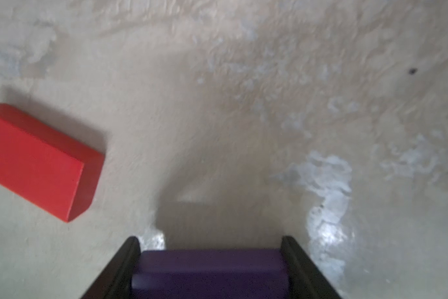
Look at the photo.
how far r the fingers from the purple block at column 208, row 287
17 millimetres.
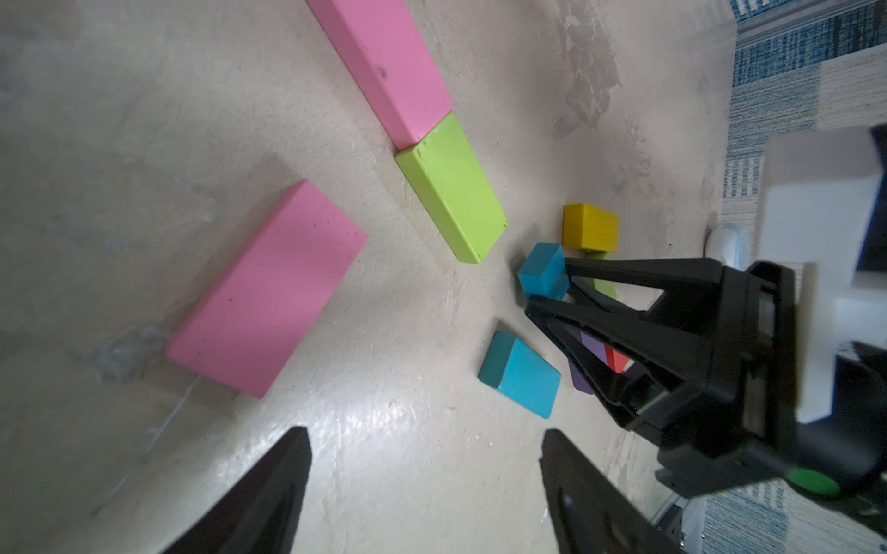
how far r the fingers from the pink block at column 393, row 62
121 millimetres.
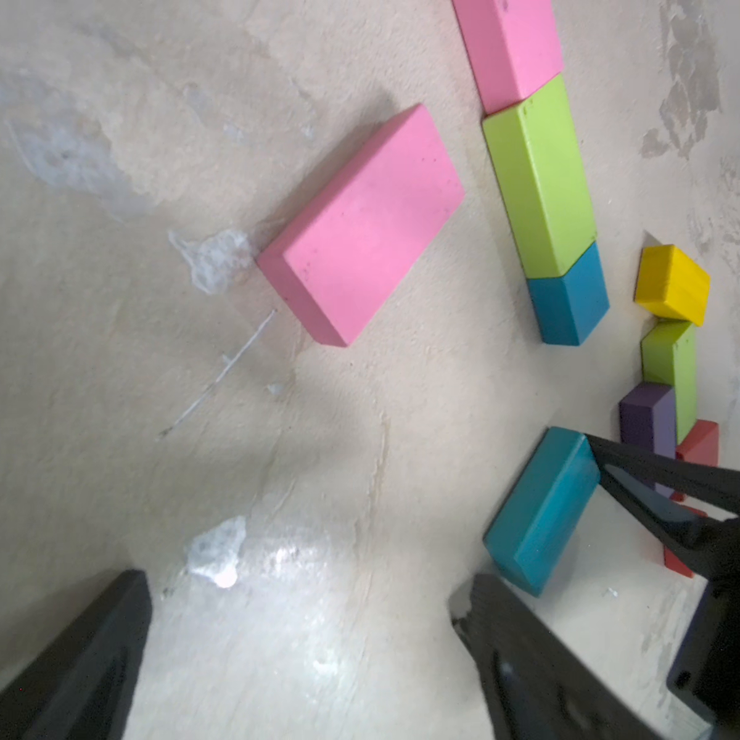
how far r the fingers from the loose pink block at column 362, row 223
82 millimetres.
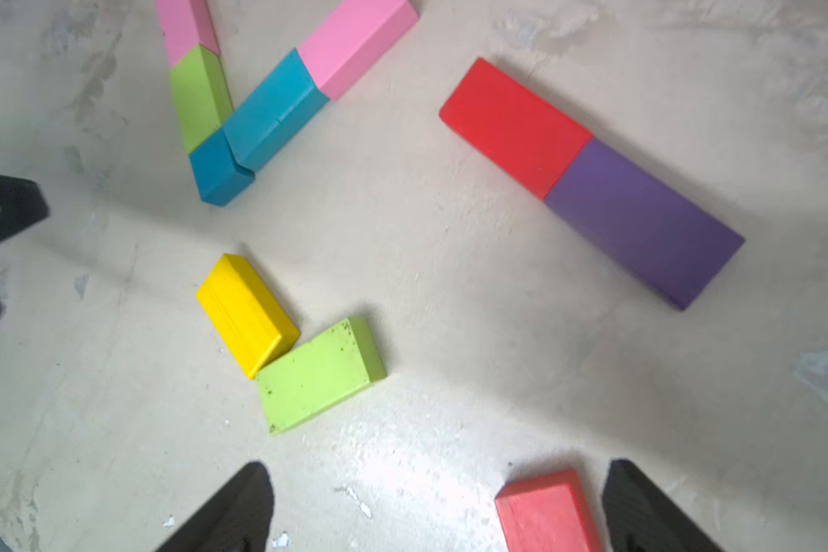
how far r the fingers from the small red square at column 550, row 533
80 millimetres.
